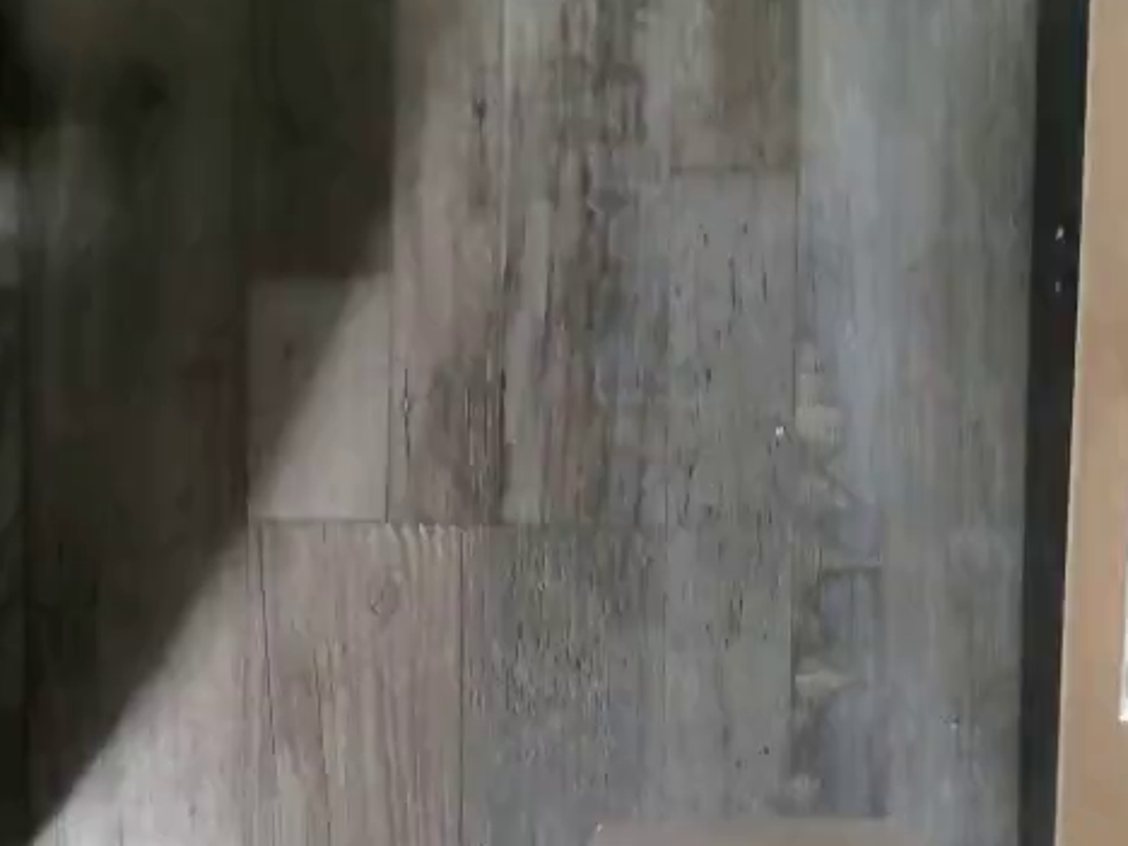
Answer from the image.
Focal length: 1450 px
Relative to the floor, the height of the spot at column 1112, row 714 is 6.8 centimeters.
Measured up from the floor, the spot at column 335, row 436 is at 0.0 centimeters.
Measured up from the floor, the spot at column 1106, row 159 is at 6.9 centimeters.
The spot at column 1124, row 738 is 6.8 centimeters above the floor.
